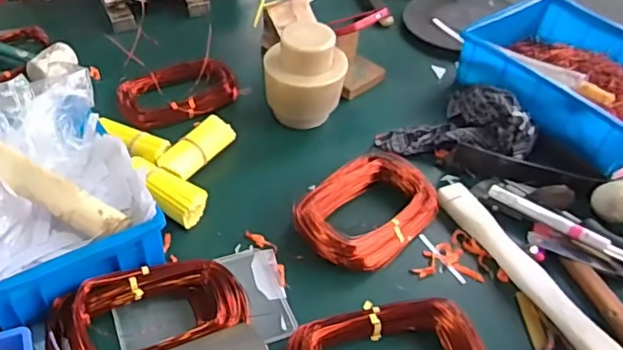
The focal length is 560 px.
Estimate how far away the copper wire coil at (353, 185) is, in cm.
67.9
